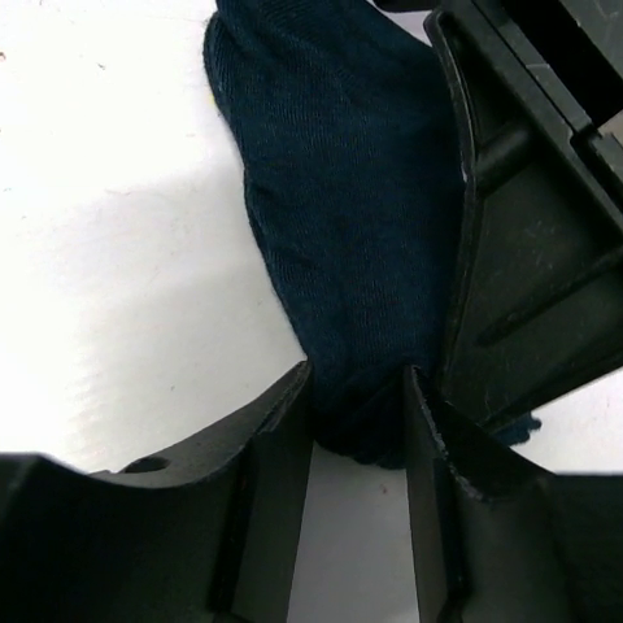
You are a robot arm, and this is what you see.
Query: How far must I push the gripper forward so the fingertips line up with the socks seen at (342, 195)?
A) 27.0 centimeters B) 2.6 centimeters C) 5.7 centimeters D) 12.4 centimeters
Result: C
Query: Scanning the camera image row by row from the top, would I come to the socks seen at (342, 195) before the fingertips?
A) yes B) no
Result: A
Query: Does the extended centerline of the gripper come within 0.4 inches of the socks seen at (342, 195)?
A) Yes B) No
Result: B
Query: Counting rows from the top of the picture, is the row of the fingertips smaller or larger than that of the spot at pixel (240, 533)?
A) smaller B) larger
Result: A
